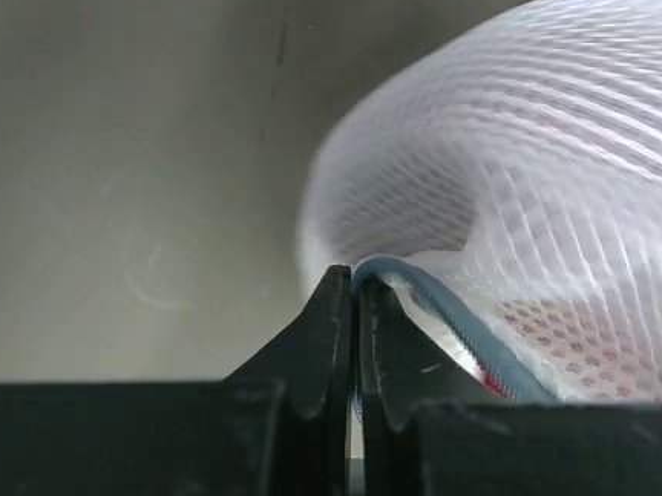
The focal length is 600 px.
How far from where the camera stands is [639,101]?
10.6cm

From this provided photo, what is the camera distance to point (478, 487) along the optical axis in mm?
31

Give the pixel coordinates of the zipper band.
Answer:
(452, 317)

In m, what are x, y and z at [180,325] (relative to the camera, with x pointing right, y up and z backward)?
(-0.058, -0.029, -0.234)

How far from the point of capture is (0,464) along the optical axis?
33mm

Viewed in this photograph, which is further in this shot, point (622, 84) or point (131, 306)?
point (131, 306)

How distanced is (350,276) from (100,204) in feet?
0.366

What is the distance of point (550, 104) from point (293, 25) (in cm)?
12.3

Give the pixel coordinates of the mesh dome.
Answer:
[621,173]

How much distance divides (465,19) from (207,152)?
12.1 cm

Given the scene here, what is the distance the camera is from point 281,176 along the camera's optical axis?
0.750ft

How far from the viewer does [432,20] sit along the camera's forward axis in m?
0.233

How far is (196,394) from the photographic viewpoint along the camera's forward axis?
35 mm

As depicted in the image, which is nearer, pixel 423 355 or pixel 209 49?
pixel 423 355

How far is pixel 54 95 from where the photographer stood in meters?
0.178

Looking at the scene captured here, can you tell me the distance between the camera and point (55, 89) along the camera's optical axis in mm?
178

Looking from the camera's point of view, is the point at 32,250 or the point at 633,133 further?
the point at 32,250

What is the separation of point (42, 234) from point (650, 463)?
0.197 meters

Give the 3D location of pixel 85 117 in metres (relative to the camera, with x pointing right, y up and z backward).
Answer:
(-0.076, 0.041, -0.185)
